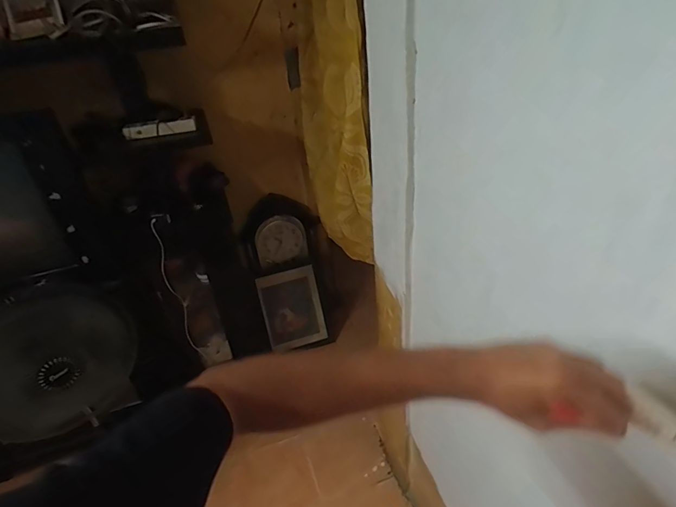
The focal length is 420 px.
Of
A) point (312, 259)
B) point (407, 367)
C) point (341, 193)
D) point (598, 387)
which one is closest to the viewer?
point (598, 387)

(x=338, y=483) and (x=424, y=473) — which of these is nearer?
(x=424, y=473)

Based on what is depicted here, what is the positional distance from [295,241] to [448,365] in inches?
67.02

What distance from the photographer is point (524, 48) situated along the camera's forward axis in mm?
522

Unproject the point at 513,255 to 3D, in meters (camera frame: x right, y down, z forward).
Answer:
(0.271, 0.003, 0.654)

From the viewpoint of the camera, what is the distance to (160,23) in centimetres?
119.7

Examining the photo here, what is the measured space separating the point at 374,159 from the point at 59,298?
0.872 metres

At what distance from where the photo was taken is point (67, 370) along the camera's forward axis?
1062 mm

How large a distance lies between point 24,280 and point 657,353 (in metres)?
1.580

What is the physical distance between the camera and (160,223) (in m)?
1.459

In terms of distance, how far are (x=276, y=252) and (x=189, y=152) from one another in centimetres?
72.0

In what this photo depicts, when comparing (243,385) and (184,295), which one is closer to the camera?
(243,385)

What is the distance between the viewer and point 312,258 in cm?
213.1

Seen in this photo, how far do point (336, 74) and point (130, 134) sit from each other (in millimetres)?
683

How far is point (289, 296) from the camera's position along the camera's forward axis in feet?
6.819

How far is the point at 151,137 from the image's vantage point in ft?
4.387

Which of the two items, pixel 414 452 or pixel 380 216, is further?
pixel 414 452

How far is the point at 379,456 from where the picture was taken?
5.322 ft

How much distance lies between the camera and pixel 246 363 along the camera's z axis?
16.82 inches

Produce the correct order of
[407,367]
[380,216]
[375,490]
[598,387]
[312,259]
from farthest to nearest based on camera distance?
1. [312,259]
2. [375,490]
3. [380,216]
4. [407,367]
5. [598,387]

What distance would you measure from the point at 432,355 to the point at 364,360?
2.58 inches

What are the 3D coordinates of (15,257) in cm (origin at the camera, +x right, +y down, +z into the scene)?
(-96.9, 1.2, 127.0)

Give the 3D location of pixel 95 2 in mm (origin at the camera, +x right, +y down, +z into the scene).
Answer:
(-637, -658, 1112)
